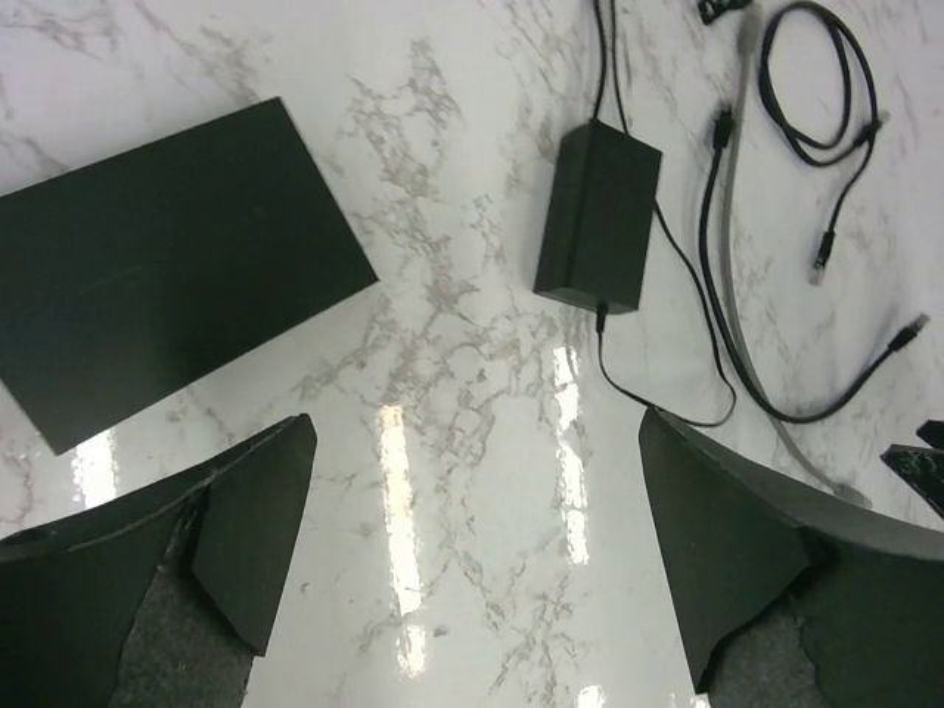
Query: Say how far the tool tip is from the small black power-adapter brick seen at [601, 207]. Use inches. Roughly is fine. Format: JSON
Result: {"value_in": 9}
